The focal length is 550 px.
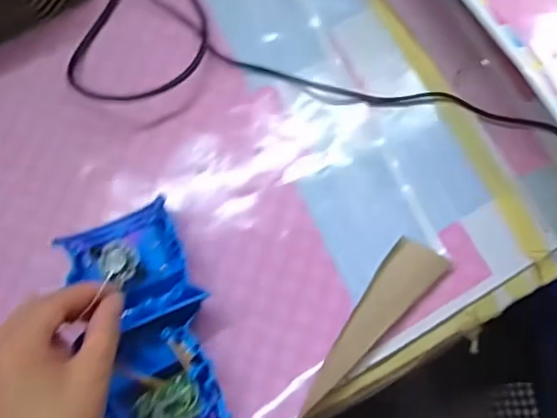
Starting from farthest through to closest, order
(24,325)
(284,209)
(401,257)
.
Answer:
(284,209) → (401,257) → (24,325)

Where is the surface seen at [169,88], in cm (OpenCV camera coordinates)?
(-8.6, -9.6, 44.8)

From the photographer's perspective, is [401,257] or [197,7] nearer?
[401,257]

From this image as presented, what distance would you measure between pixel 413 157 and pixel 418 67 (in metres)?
0.077

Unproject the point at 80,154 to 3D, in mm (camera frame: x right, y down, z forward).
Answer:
(-153, -42, 445)

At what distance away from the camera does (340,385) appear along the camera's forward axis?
0.376m

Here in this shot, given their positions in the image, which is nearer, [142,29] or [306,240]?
[306,240]

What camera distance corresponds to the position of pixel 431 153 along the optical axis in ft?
1.365

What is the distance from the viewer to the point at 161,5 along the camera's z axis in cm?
47.0

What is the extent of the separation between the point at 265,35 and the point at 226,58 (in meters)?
0.038

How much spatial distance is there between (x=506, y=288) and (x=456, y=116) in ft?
0.451

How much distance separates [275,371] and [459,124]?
232mm

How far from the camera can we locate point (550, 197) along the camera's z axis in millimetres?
404

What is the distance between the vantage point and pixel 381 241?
1.319ft

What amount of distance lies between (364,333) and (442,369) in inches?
13.96

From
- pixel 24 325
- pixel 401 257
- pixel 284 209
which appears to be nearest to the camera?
pixel 24 325

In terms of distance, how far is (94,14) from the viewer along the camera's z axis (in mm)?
479

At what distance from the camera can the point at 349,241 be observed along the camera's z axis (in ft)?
1.333

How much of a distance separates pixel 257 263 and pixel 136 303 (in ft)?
0.288

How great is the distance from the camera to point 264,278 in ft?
1.330

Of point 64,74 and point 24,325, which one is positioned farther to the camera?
point 64,74

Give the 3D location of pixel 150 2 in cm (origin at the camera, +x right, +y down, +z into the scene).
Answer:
(-10.6, -17.5, 47.5)

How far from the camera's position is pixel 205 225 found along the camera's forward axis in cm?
41.8
